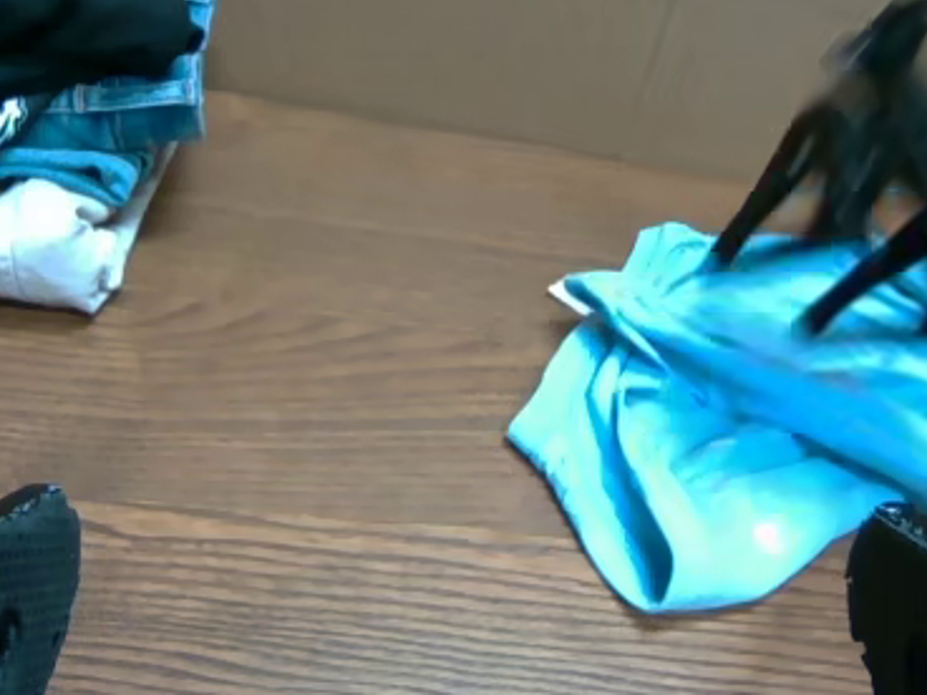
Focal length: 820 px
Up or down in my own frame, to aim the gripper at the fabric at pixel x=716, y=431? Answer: Down
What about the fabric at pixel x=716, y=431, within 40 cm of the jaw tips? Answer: Yes
